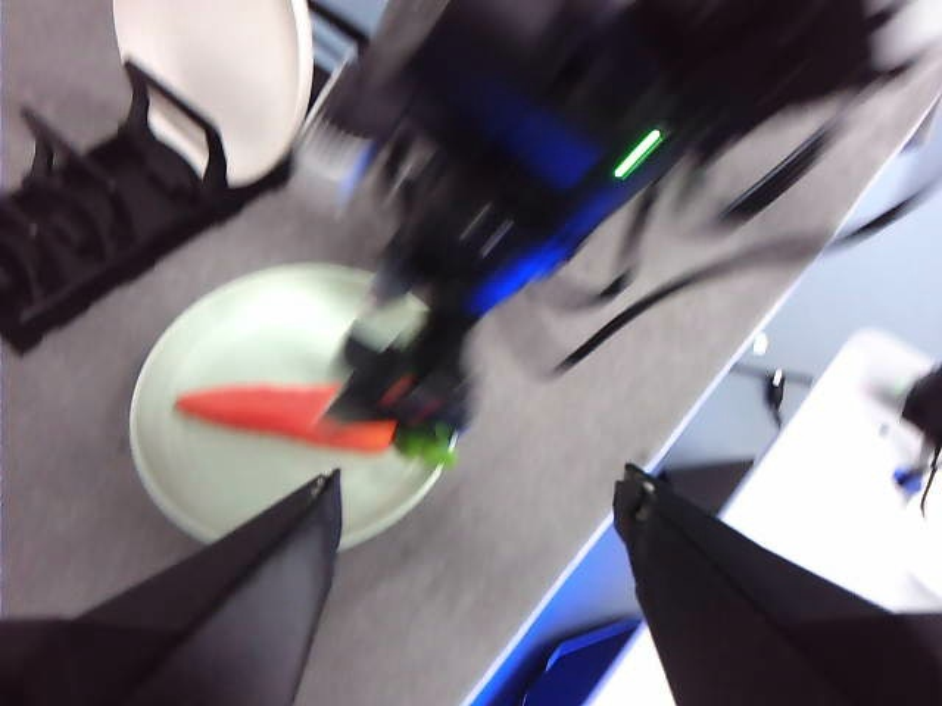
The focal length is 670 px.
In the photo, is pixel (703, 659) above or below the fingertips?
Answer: In the photo, pixel (703, 659) is below the fingertips.
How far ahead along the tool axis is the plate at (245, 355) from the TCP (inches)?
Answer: About 11.8 inches, forward only.
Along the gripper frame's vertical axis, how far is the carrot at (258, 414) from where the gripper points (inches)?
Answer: It's 4.1 inches down.
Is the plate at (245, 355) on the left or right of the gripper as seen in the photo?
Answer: Left for the plate at (245, 355).
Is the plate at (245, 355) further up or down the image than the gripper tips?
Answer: In the image, the plate at (245, 355) appears further up.
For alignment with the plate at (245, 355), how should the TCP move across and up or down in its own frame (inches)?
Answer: It's 6.2 inches left and 3.3 inches down.
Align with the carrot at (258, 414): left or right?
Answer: Left, I think.
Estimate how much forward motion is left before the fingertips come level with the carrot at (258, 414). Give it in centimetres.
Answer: 25.2 centimetres in the pointing direction.
